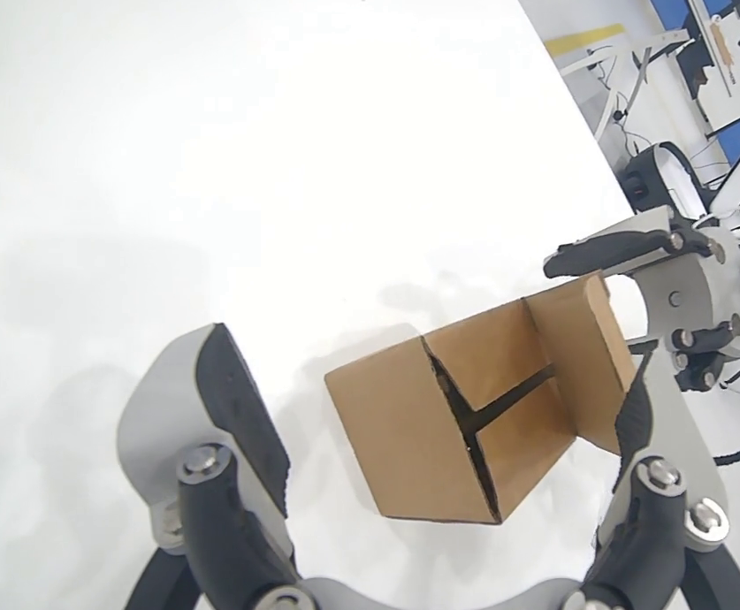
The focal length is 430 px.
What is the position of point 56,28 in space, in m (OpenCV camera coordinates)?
(-0.138, -0.121, 0.206)

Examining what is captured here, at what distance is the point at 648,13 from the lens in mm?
4050

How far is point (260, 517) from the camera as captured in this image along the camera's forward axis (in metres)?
0.080

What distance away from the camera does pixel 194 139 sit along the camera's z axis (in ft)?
0.751

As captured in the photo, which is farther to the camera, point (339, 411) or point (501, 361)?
point (339, 411)

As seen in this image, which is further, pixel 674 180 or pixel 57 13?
pixel 674 180

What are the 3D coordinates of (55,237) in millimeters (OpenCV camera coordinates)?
(-120, -26, 180)

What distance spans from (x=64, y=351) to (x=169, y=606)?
0.123m

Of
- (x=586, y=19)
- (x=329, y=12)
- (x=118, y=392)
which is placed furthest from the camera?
(x=586, y=19)

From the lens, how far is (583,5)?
10.201ft

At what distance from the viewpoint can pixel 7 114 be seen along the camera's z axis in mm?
184

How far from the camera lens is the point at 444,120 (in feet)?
1.222

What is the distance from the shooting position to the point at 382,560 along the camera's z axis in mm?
208

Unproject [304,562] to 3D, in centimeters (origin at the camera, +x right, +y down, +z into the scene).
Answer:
(-3.0, 11.7, 18.7)

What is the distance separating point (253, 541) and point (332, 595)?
0.060 feet

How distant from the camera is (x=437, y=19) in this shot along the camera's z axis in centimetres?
41.9

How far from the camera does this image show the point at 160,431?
0.080 meters

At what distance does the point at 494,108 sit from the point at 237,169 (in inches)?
12.19

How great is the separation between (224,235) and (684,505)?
0.213 metres

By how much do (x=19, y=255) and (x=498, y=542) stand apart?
284mm

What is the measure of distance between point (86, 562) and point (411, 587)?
14.7 centimetres

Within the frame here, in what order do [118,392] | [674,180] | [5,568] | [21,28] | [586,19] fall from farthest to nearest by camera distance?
[586,19] → [674,180] → [21,28] → [118,392] → [5,568]
